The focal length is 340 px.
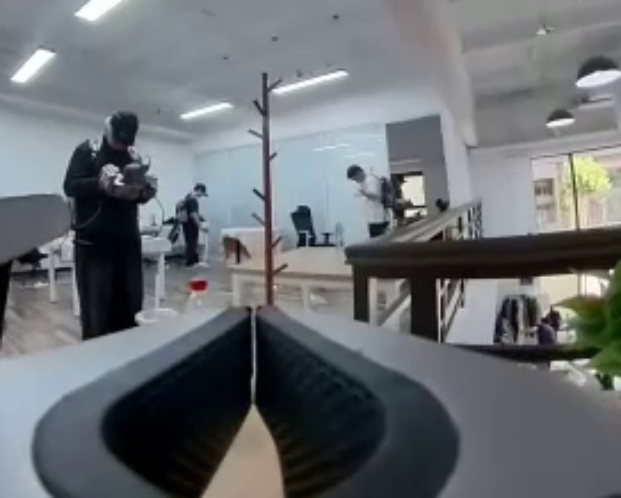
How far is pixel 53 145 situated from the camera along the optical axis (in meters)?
4.741

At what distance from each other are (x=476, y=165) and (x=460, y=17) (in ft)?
12.825

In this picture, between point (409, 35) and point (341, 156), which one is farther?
point (341, 156)

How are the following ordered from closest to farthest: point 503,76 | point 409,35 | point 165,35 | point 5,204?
point 5,204, point 409,35, point 165,35, point 503,76

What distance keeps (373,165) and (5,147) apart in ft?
19.990

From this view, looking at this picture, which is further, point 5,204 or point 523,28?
point 523,28

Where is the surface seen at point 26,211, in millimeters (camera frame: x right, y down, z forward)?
(-126, -9, 125)

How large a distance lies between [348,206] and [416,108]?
1956 mm

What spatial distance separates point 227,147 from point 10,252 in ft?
19.911

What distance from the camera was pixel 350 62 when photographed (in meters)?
5.440

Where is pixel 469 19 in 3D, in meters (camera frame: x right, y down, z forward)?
(2.454, -3.108, 4.127)

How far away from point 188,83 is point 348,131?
10.606ft

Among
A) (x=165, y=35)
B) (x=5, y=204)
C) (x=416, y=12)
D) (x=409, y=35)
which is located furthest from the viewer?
(x=165, y=35)

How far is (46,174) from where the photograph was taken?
479.6 cm

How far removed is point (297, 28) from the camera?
4302 millimetres

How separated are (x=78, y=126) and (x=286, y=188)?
3.978m

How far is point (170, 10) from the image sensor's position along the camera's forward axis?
339.5 cm

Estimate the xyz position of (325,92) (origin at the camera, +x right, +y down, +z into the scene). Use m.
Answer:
(0.326, -2.706, 5.664)

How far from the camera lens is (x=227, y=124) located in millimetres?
5831

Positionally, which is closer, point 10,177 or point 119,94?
point 10,177

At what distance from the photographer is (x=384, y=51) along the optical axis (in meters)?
5.201

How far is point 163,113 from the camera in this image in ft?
19.134

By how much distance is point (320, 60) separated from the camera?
5.489m
